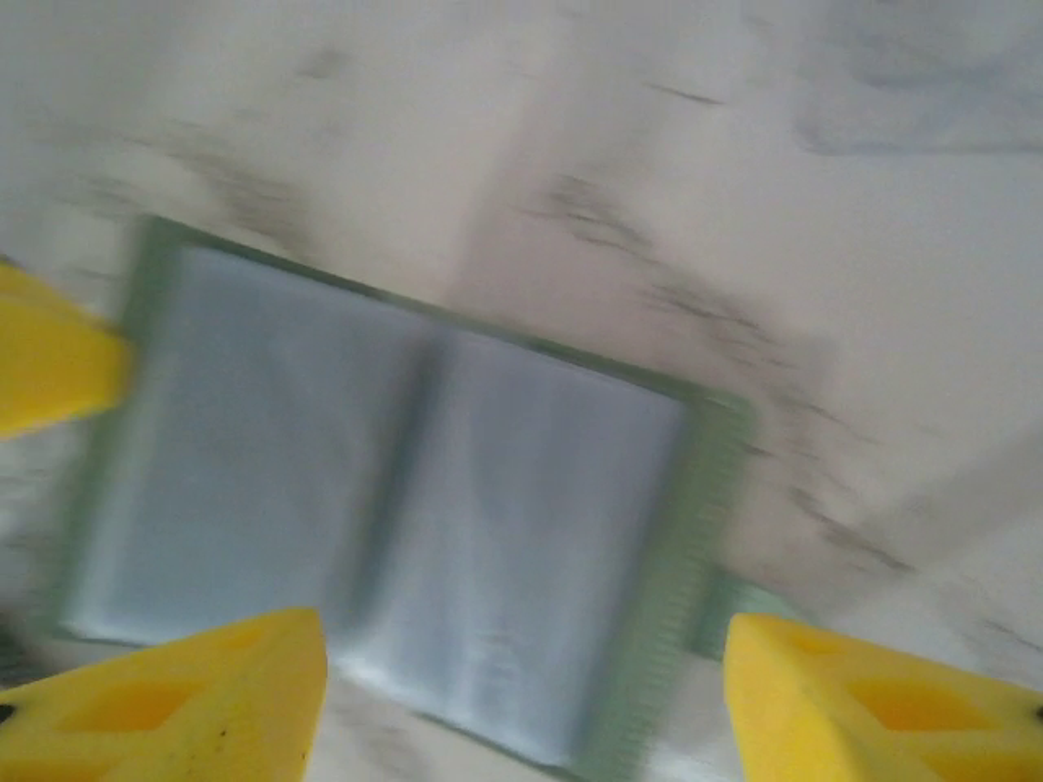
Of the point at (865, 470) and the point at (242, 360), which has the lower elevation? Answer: point at (865, 470)
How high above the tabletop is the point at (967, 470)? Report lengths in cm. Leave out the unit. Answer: 0.0
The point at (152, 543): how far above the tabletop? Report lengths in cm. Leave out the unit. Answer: 3.7
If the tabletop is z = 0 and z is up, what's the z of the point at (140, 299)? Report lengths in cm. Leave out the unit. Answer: 4.4
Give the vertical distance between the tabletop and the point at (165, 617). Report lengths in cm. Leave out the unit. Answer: 3.4
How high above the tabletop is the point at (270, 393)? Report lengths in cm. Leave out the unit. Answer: 2.8
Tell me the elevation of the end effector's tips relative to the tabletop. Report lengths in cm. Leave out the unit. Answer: 7.2
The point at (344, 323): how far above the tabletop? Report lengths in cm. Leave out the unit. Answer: 2.2
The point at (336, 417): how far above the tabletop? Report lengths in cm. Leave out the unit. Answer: 1.7
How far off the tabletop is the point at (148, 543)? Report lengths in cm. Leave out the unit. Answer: 3.7
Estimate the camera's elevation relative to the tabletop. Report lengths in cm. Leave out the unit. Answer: 16.4
